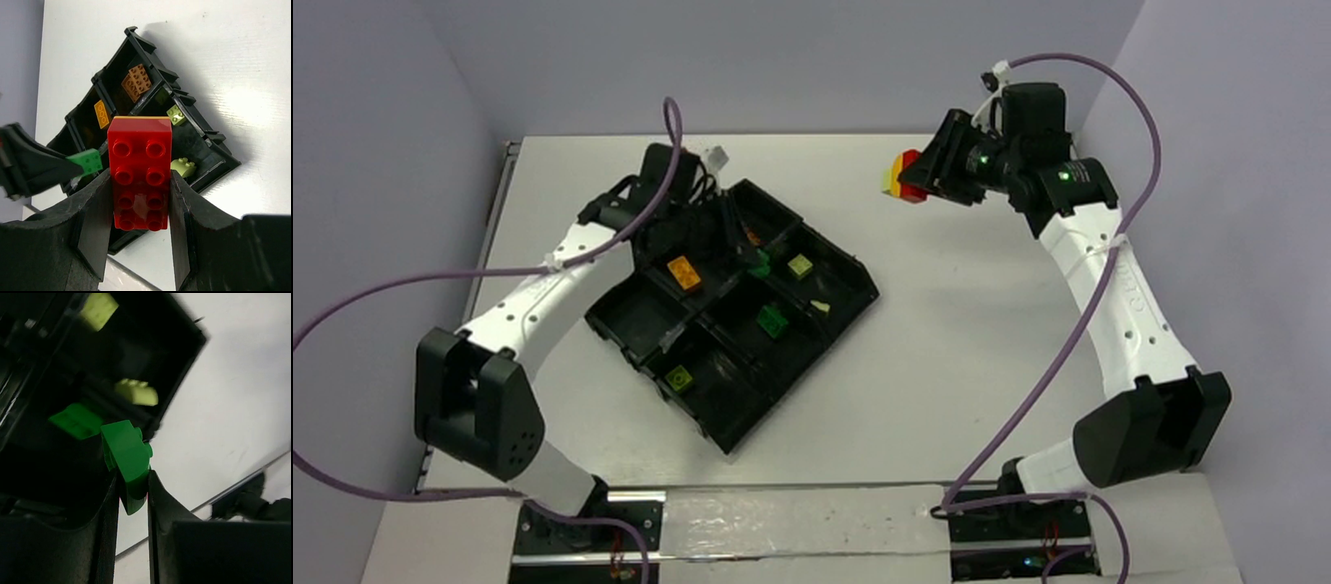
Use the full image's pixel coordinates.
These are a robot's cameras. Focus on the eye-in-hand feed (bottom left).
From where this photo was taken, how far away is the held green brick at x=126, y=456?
133 mm
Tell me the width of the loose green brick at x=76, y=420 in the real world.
45 mm
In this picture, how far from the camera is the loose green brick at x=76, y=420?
259 mm
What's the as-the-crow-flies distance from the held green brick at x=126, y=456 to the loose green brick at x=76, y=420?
145 mm
